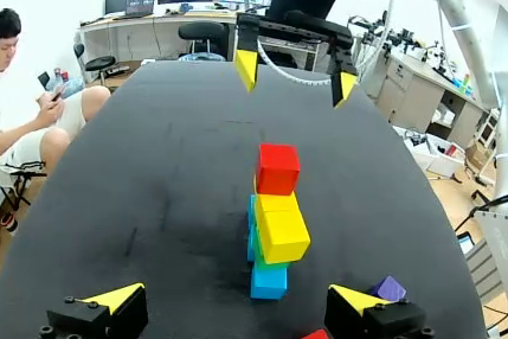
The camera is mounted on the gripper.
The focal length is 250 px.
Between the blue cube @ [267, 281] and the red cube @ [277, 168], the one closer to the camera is the red cube.
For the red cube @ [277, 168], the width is 1.3 inches.
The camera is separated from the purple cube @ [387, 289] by 8.3 inches.
